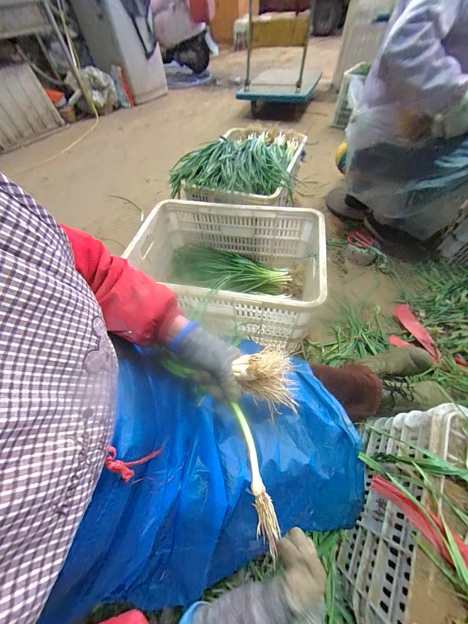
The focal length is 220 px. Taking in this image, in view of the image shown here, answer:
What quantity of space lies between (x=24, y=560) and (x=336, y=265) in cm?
122.4

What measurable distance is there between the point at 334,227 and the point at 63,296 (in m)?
1.395

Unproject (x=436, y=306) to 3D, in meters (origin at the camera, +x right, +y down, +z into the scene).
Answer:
(0.832, -0.021, 0.903)

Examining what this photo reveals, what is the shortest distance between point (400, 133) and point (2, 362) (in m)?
1.279

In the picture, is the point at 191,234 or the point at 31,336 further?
the point at 191,234

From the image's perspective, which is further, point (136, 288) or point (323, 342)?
point (323, 342)

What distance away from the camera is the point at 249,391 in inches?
12.32

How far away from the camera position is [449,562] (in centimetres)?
31.4

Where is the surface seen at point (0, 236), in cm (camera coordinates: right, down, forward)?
(-15.4, -5.0, 14.5)

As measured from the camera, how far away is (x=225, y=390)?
0.308m

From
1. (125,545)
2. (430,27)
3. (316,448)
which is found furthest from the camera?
(430,27)

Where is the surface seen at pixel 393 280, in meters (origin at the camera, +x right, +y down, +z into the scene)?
(0.754, -0.148, 1.039)

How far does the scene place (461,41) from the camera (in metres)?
0.762

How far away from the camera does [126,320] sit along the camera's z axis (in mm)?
302

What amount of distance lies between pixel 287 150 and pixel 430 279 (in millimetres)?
960

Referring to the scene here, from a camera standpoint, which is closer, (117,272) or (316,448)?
(117,272)

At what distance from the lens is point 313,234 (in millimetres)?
860

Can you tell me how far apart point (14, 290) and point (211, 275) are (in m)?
0.822

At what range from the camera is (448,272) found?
1.006m

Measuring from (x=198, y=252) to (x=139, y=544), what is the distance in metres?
0.922

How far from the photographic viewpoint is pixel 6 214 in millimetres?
149

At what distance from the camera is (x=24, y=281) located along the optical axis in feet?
0.502

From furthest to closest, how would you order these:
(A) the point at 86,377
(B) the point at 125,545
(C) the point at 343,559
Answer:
(C) the point at 343,559, (B) the point at 125,545, (A) the point at 86,377
